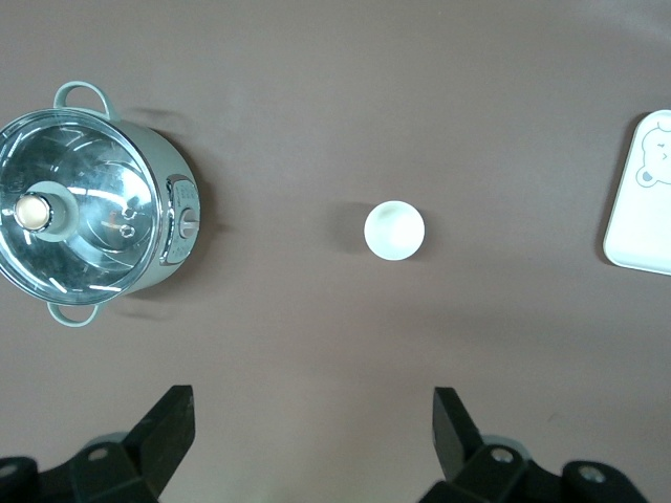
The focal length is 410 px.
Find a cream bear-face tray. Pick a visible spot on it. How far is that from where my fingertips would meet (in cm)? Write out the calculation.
Where the fingertips would meet: at (313, 409), depth ≈ 16.4 cm
Cream bear-face tray: at (636, 243), depth ≈ 58.4 cm
Ahead = object depth − fingertip depth = 58.4 − 16.4 = 42.0 cm
Right of the fingertips ≈ 44.3 cm
Down from the fingertips ≈ -8.0 cm
Distance = √(ahead² + right² + down²) = √(42.0² + 44.3² + (-8.0)²) = 61.6 cm
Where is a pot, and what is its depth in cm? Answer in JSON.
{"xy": [101, 204], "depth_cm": 53.3}
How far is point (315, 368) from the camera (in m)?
0.649
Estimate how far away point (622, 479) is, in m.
0.096
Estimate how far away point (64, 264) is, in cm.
53.4
